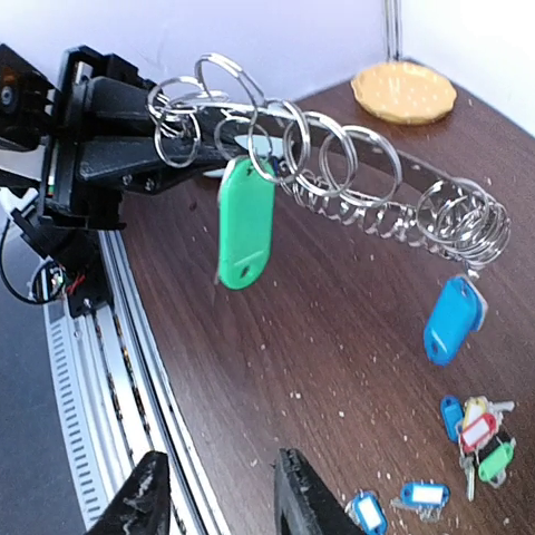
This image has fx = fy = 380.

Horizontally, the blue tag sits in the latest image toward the right.
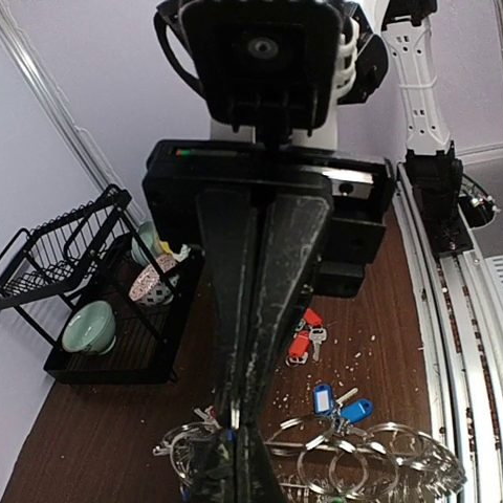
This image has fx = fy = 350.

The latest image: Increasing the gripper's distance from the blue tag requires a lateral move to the left.
